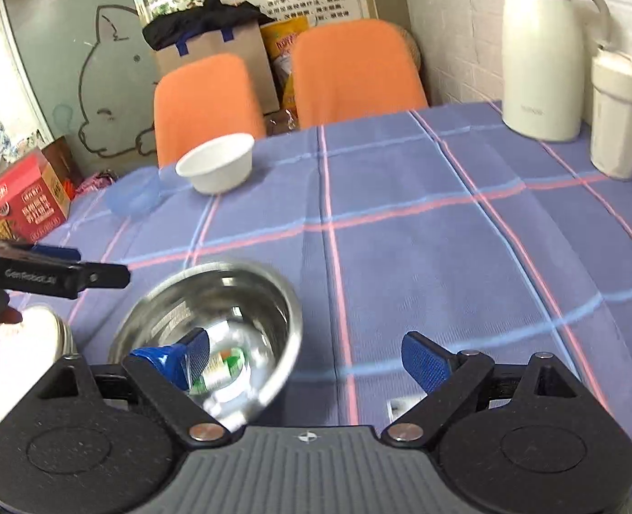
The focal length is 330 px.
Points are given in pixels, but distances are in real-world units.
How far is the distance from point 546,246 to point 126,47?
65.92 inches

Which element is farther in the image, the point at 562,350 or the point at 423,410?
the point at 562,350

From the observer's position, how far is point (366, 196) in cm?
35.3

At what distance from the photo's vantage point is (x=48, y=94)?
1.220 metres

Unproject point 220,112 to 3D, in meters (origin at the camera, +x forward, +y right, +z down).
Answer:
(0.884, -0.273, -0.414)

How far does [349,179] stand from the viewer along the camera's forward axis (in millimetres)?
388

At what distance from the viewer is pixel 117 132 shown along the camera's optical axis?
56.11 inches

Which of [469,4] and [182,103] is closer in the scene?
[469,4]

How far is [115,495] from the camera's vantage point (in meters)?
0.035

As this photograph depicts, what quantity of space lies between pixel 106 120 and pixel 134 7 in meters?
0.599

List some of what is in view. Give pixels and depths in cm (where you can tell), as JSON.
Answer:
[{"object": "pale round dish", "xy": [14, 363]}, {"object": "white bowl", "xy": [215, 164]}, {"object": "steel bowl", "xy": [218, 313], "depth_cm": 25.5}]

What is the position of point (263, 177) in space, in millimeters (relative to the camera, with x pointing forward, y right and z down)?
(439, -69, -105)

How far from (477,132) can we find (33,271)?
0.517 meters

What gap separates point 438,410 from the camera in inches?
2.50

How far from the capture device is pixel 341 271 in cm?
28.0

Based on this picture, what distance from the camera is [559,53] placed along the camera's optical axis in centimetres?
28.7

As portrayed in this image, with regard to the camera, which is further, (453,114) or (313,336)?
(453,114)

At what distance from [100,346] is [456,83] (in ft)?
3.541
